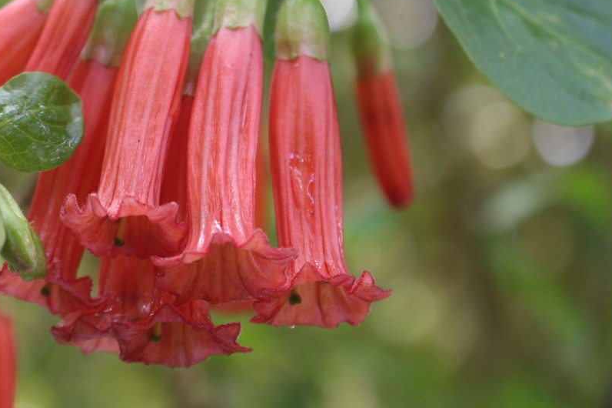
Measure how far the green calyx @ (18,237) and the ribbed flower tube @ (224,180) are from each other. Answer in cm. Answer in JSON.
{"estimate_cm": 3.1}
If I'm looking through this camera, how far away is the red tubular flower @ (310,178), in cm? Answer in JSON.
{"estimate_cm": 18.7}
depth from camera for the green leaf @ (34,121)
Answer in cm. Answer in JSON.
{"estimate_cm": 17.7}
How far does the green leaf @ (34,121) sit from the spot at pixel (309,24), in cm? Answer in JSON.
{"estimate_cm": 4.5}
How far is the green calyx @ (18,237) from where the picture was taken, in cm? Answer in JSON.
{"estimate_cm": 16.4}
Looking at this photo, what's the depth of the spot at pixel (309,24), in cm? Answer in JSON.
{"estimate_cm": 19.7}
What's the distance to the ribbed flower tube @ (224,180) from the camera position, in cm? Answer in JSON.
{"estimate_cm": 18.1}
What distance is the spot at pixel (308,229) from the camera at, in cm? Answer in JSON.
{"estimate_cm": 18.5}
